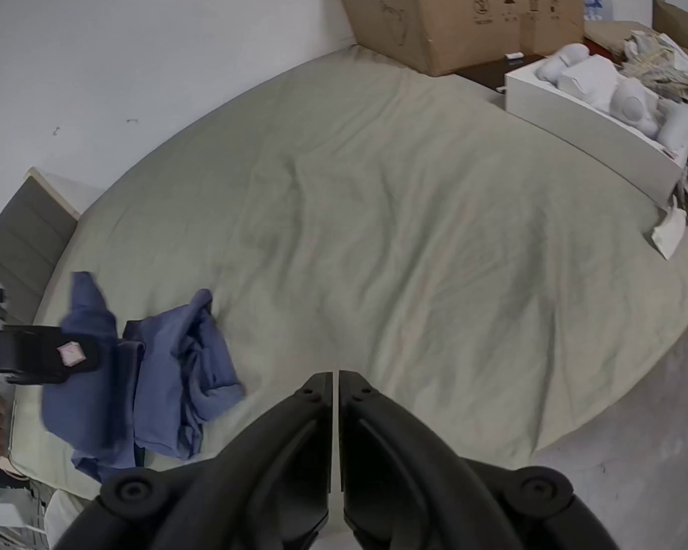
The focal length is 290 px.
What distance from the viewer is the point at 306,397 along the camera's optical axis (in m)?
0.089

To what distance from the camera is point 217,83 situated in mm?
837

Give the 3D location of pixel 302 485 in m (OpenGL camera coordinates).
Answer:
(-0.012, -0.064, -0.071)

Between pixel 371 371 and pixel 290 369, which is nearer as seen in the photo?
pixel 371 371

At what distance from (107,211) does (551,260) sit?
1.160 metres

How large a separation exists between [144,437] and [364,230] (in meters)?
0.320

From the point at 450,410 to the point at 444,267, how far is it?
0.414 feet

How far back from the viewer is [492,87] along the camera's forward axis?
0.399 m

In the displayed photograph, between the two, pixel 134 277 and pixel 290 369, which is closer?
pixel 290 369

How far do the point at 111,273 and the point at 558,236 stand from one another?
0.746 metres

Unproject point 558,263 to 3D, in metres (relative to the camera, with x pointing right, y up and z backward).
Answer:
(0.197, 0.007, -0.215)

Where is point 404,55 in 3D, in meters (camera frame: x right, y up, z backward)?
(0.157, 0.536, -0.554)

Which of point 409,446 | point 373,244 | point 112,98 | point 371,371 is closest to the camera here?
point 409,446

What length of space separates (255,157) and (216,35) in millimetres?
705

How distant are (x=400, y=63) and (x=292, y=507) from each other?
811 millimetres

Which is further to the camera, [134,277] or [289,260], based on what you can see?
[134,277]

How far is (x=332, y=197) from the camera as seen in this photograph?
35.5 centimetres

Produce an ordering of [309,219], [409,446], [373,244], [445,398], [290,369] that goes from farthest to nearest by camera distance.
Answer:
[309,219] > [373,244] > [290,369] > [445,398] > [409,446]

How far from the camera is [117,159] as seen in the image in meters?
0.906

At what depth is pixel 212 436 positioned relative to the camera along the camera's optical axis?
23.0 cm

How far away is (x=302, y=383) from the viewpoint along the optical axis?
238 millimetres

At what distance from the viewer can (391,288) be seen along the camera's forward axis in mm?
260

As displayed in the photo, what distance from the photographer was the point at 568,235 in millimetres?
224
